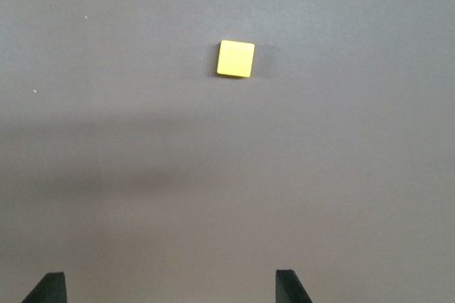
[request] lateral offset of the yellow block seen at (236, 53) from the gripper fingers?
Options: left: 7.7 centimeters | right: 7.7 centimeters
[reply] right: 7.7 centimeters
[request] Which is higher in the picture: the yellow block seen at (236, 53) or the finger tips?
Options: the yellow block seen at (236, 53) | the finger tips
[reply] the yellow block seen at (236, 53)
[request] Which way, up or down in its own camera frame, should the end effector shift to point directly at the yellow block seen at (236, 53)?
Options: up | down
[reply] up
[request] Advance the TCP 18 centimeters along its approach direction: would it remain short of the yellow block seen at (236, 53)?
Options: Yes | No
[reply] Yes
